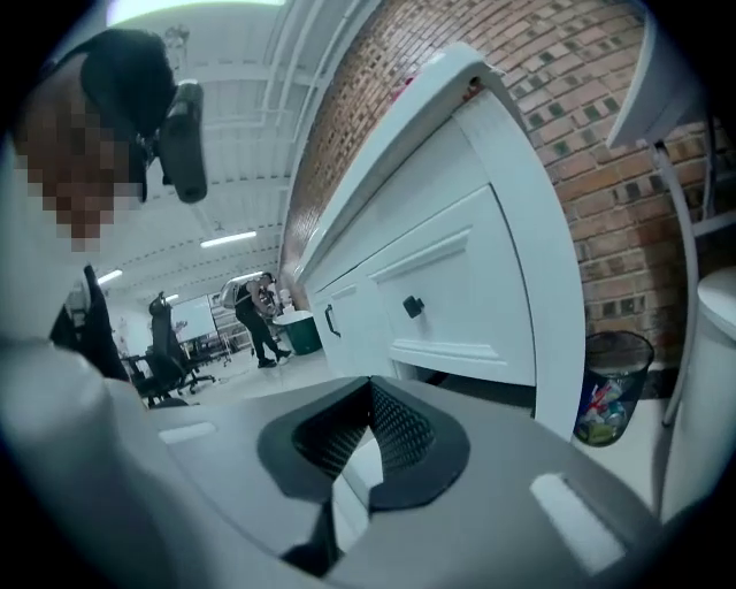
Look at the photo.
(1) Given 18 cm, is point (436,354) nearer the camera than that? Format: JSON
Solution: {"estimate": false}
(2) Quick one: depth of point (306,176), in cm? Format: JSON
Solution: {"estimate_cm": 179.1}
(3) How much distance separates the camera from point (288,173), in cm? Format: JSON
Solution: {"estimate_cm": 245.8}
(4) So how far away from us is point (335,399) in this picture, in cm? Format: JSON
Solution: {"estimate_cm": 7.6}
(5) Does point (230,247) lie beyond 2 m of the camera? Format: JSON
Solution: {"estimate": true}
